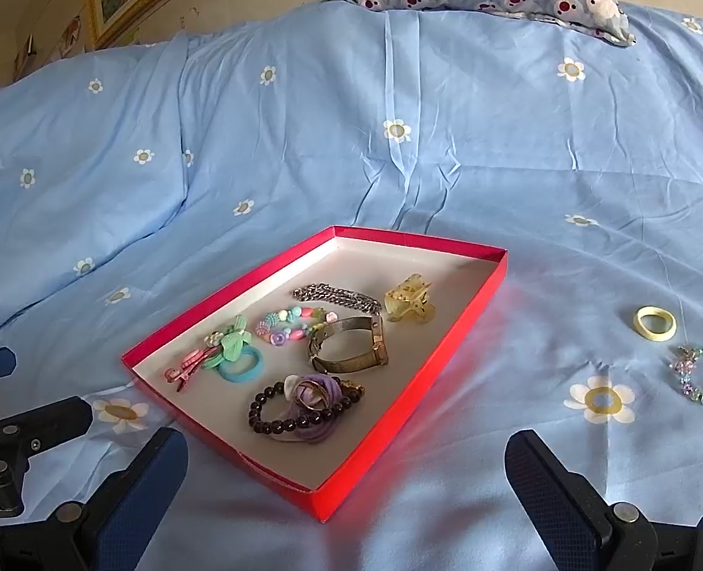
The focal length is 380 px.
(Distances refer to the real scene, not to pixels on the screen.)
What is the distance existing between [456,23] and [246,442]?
704 mm

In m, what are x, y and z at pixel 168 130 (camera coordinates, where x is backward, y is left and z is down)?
(-0.827, 0.454, -0.399)

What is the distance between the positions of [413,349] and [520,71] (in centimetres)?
52.7

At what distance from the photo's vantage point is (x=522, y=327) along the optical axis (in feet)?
0.88

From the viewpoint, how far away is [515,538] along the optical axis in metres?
0.12

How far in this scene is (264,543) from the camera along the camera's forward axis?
138mm

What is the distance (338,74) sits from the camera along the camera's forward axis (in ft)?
2.04

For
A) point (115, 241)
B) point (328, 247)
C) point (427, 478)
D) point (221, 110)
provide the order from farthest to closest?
point (221, 110) > point (115, 241) > point (328, 247) > point (427, 478)

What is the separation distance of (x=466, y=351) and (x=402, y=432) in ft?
0.28

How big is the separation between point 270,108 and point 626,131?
65.1 cm

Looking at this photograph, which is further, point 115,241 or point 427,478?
point 115,241

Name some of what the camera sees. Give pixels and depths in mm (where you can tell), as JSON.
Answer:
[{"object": "pale yellow ring", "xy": [654, 322]}, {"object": "dark bead bracelet", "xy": [303, 421]}, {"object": "red tray", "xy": [398, 421], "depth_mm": 191}]

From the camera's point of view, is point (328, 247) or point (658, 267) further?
point (328, 247)

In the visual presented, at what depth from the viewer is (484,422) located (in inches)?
7.38

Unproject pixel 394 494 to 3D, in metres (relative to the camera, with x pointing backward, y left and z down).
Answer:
(-0.157, -0.020, 0.096)

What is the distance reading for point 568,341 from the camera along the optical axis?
24.2 cm

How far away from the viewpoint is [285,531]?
14.4 cm

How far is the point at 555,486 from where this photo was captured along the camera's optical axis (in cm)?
7.1
